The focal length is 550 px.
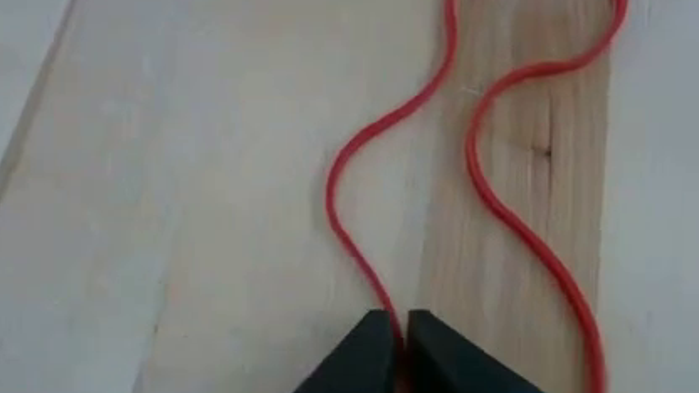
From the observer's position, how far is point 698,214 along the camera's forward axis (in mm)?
104

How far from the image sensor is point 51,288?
9.9cm

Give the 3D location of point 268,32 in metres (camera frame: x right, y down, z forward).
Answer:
(-0.018, -0.035, 0.121)

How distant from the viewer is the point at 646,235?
103mm

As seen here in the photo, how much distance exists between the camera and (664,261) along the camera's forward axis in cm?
10.1

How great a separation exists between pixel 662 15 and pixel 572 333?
7.5 cm

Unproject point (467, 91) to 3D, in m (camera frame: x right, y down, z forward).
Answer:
(0.025, -0.022, 0.116)

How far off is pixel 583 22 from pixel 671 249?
5.3cm

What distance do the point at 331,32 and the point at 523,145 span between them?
0.047 metres

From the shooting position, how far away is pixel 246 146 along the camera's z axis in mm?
111

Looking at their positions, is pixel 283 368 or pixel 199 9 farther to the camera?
pixel 199 9

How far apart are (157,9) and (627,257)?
0.110 metres

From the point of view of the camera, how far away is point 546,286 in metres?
0.100

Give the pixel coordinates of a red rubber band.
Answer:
(473, 148)

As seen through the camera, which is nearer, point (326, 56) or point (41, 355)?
point (41, 355)

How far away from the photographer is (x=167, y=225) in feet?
0.342

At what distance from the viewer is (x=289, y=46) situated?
0.119 m
